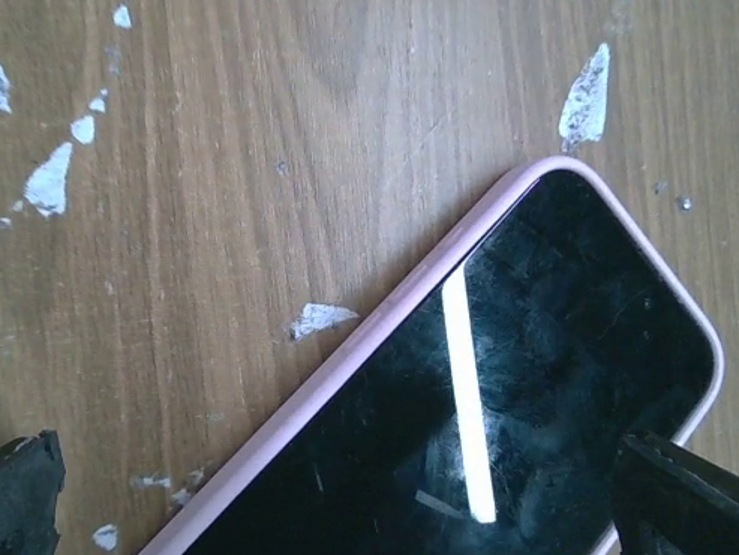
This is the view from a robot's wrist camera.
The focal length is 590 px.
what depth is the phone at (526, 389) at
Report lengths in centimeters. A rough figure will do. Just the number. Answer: 13
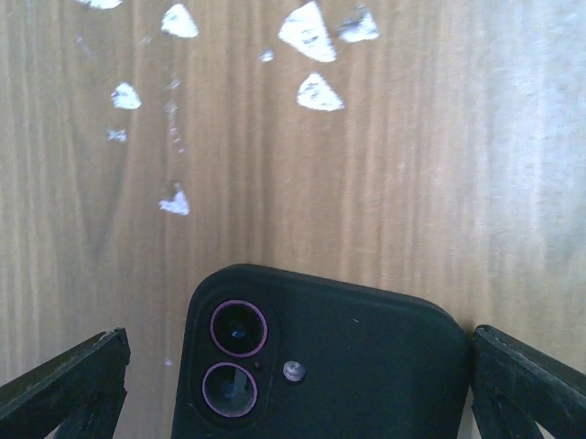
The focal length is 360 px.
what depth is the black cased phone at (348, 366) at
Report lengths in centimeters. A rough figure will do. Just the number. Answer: 9
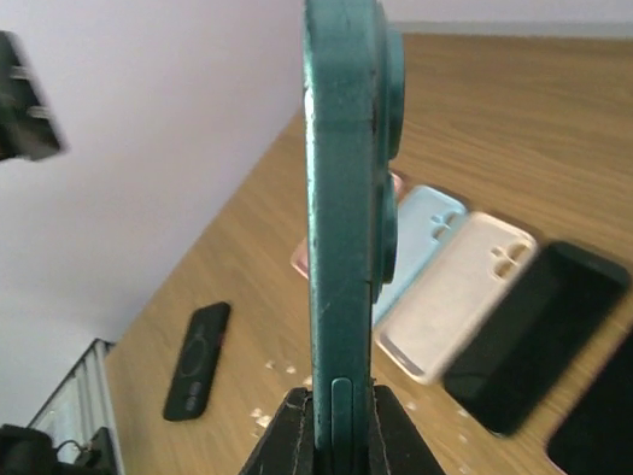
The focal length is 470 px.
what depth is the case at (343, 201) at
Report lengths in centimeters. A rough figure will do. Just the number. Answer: 5
